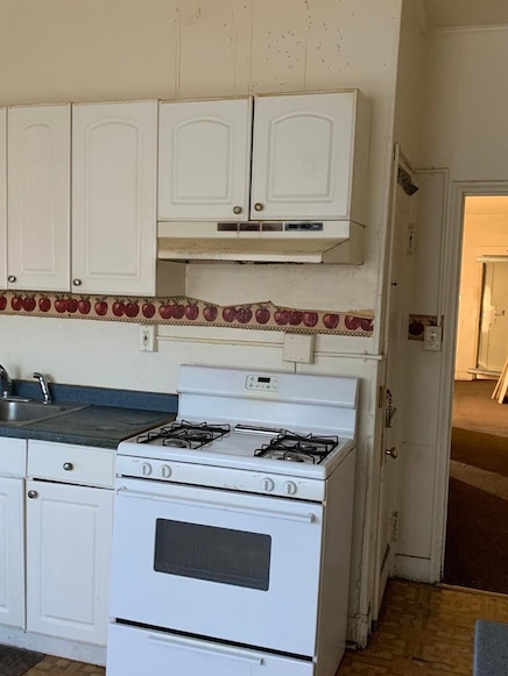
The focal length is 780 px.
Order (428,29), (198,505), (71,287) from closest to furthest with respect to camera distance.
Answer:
1. (198,505)
2. (71,287)
3. (428,29)

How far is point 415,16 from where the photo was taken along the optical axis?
10.7 ft

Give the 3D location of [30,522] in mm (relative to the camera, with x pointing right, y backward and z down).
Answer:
(-827, -2846, 687)

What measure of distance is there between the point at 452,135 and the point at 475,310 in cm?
751

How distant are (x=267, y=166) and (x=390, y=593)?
209 cm

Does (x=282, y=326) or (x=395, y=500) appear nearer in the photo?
(x=282, y=326)

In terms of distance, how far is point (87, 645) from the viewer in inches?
112

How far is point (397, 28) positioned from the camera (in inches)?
115

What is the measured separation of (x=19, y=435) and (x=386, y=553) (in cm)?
175

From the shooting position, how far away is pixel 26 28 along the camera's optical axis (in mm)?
3385

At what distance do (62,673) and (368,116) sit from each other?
2331 mm

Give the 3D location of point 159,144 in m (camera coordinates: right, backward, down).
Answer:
(-0.36, -2.92, -0.72)

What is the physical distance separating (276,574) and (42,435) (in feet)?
3.27

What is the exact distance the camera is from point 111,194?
301 centimetres

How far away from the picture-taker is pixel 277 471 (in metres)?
2.47

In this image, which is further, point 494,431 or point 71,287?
point 494,431

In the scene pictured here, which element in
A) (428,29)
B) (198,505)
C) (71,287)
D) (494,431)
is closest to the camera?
(198,505)

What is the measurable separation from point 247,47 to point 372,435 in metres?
1.60

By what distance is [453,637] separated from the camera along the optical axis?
3219 mm

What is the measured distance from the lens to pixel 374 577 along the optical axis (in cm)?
315

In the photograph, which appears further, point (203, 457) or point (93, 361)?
point (93, 361)

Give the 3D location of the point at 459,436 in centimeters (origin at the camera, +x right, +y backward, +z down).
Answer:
(189, -723, 91)

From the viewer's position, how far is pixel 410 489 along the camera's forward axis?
384 cm
